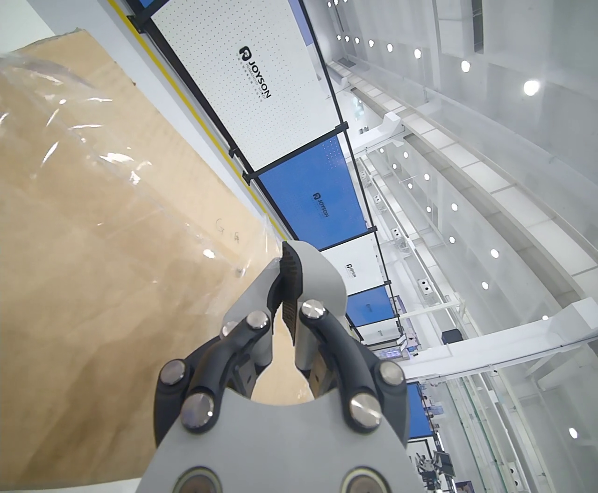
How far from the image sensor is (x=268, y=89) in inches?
77.07

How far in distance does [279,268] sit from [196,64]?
242.1 cm

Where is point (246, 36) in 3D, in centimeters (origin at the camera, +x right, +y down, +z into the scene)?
(-34.8, -167.4, 166.7)

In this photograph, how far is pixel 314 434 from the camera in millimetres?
54

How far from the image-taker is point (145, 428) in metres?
0.107

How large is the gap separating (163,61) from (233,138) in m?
0.813

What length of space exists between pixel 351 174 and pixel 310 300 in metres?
2.766

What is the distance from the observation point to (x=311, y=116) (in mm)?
2138

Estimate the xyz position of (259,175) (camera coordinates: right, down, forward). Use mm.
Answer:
(-368, -830, 2587)

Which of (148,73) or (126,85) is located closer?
(126,85)

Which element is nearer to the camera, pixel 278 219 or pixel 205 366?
pixel 205 366

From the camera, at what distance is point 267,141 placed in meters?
2.305

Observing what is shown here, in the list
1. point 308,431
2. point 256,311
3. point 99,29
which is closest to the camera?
point 308,431

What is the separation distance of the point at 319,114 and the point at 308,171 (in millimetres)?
620

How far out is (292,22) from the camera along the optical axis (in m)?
1.612

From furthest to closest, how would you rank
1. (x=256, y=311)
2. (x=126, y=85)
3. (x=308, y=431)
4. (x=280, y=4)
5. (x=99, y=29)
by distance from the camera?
(x=280, y=4) > (x=99, y=29) > (x=126, y=85) > (x=256, y=311) > (x=308, y=431)

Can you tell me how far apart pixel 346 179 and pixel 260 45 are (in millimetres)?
1532

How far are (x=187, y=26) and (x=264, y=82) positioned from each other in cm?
68.7

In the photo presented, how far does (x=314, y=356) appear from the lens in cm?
8.2

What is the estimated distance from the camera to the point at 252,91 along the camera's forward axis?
6.442ft

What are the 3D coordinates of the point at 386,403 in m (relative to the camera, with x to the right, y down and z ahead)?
(0.026, 0.042, 0.061)

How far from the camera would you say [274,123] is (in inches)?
85.86

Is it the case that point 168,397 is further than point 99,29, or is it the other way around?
point 99,29
